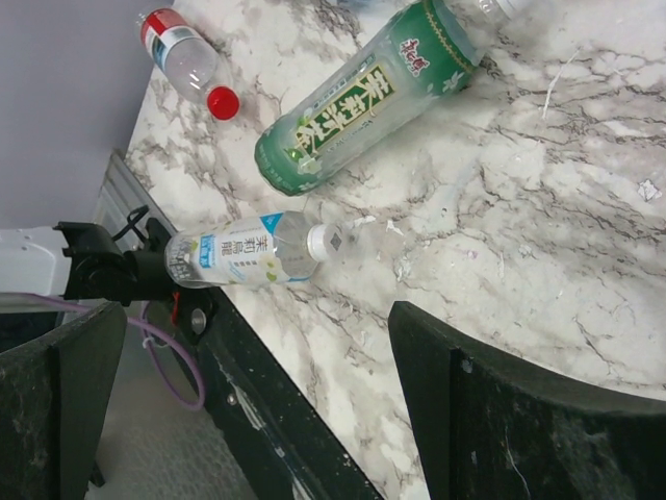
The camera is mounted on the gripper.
- Is it wrong to say that the green-label bottle located at (416,61) sits right of the red-capped bottle located at (189,63) from the camera's point of view?
- no
- In the camera image, which way does the gripper travel when it goes straight from the green-label bottle located at (416,61) over to the red-capped bottle located at (189,63): right or left?
- left
